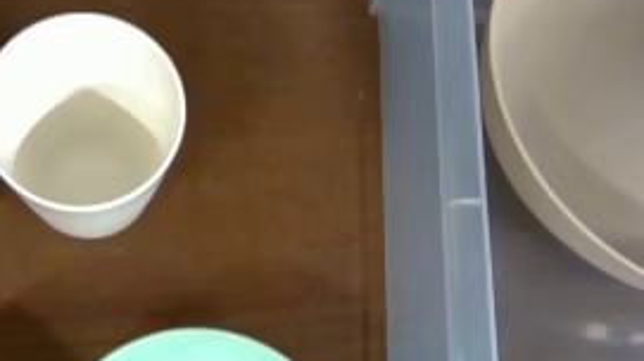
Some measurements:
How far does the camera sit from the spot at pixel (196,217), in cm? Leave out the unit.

35.5

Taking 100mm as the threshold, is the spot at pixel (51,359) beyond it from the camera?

yes

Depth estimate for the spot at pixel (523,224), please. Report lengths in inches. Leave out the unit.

15.3

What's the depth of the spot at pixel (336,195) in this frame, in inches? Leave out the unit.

14.8

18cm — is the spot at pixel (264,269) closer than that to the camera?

no

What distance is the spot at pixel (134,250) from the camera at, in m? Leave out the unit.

0.343

